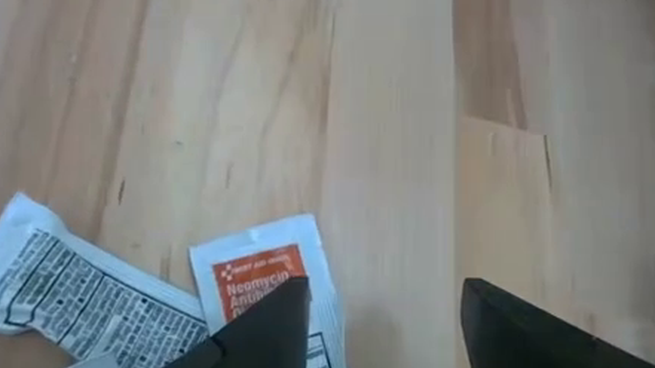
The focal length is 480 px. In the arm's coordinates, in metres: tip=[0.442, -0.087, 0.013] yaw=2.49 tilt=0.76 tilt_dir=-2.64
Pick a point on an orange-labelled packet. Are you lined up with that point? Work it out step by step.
Orange-labelled packet: at (324, 312)
Where the gripper would land, going straight down: (349, 306)
Error right in the image: about -0.008 m
Error up in the image: about -0.002 m
Image right, in the arm's axes = (cos(yaw), sin(yaw)) = (cos(2.49), sin(2.49)) = (-0.795, 0.606)
Image up, in the arm's axes = (-sin(yaw), cos(yaw)) = (-0.606, -0.795)
Move = error right * image right + error up * image up = -0.008 * (-0.795, 0.606) + (-0.002) * (-0.606, -0.795) = (0.008, -0.003) m
New position = tip + move = (0.442, -0.087) + (0.008, -0.003) = (0.450, -0.090) m
Distance to move = sqrt(0.008^2 + (-0.003)^2) = 0.009 m
Lined up (within 0.02 m)? 0.009 < 0.02, so yes
